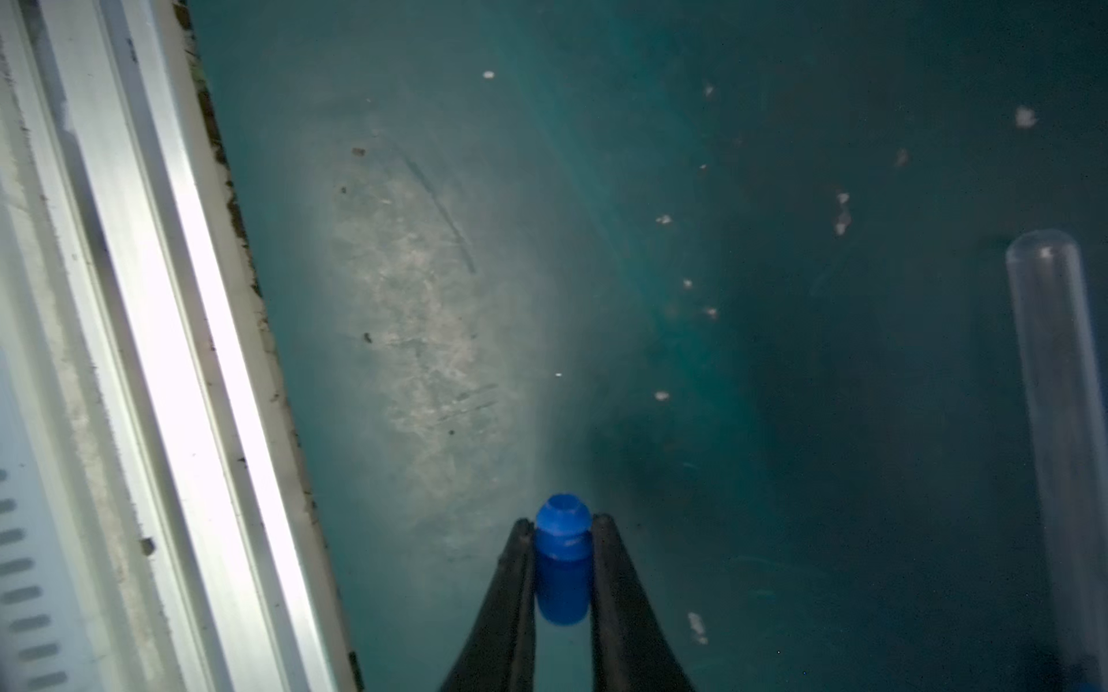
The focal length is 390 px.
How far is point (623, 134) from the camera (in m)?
0.129
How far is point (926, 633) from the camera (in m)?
0.132
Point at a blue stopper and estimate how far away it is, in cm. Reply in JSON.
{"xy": [563, 522], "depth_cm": 8.4}
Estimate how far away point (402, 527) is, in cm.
14.0
